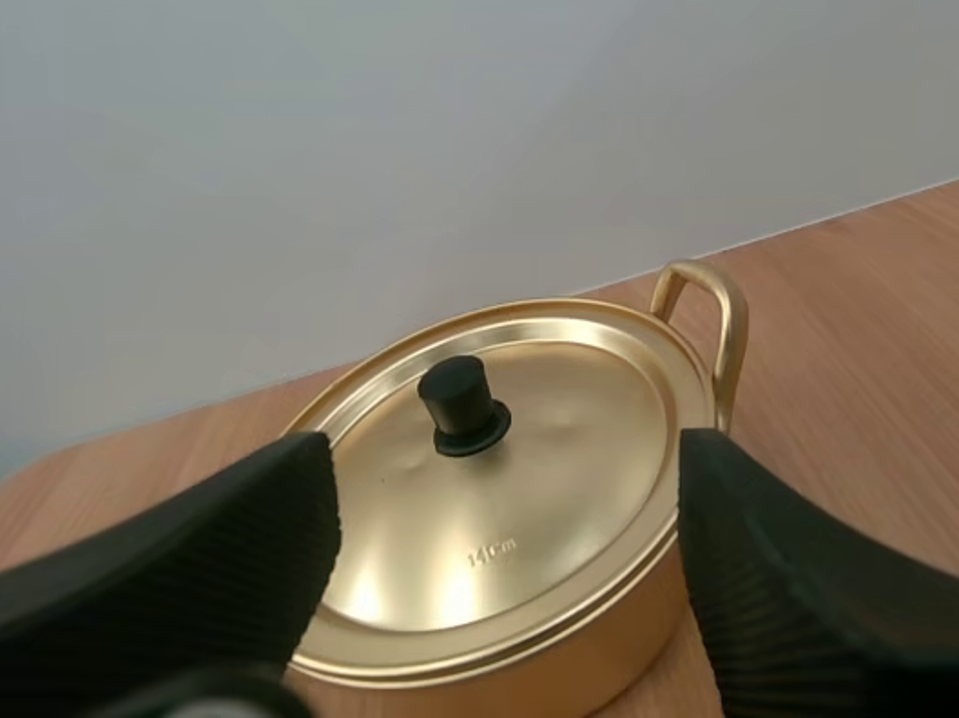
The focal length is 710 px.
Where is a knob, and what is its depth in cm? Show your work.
Pixel: (463, 407)
Opposite edges: (439, 362), (483, 450)
Apparent size = sqrt((483 - 439)^2 + (450 - 362)^2) = 98 px
Real size: about 3.2 cm
Depth = focal length * real size / apparent size = 710 * 3.2 / 98 = 23.2 cm
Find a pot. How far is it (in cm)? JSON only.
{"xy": [599, 671], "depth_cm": 20.2}
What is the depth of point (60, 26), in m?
0.338
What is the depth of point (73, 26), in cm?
33.9
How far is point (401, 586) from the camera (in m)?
0.200
